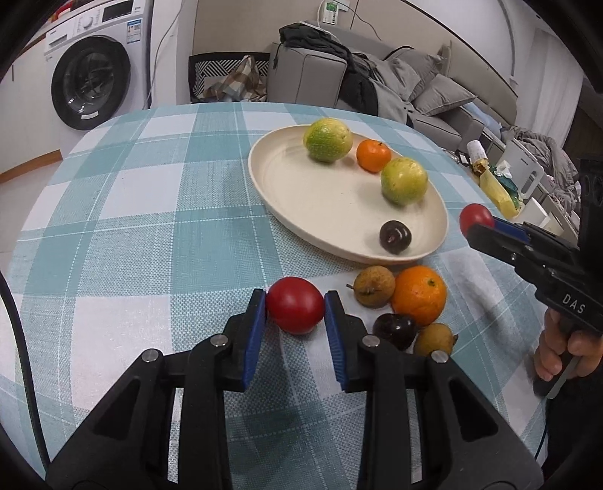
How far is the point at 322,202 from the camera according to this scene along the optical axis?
0.198 metres

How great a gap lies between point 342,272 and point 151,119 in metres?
0.347

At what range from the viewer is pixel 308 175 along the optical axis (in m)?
0.222

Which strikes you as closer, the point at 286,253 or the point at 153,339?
the point at 153,339

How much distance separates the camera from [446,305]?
0.154 metres

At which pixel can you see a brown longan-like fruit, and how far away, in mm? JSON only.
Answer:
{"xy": [374, 287], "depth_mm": 130}

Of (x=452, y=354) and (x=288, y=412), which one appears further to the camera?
(x=452, y=354)

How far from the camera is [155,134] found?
0.800 ft

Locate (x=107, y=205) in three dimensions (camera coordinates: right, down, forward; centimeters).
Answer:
(-16.7, -2.7, 15.5)

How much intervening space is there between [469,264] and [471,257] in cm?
1.4

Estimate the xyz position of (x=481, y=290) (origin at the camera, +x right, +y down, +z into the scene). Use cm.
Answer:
(18.6, 5.4, 17.1)

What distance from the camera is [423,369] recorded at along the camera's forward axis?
2.53 inches

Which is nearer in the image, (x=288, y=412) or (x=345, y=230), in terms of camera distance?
(x=288, y=412)

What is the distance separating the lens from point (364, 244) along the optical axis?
17.5 cm

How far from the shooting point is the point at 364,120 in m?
0.400

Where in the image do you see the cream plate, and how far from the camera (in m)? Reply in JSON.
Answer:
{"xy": [324, 204], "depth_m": 0.197}

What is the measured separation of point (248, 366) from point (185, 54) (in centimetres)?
140.9

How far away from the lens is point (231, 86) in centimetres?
115.1

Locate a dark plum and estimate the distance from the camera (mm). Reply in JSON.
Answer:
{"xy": [395, 237], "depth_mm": 162}

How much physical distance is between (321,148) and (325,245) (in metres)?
0.123

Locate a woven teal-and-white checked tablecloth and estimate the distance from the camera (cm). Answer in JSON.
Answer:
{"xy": [132, 234], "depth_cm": 14.4}
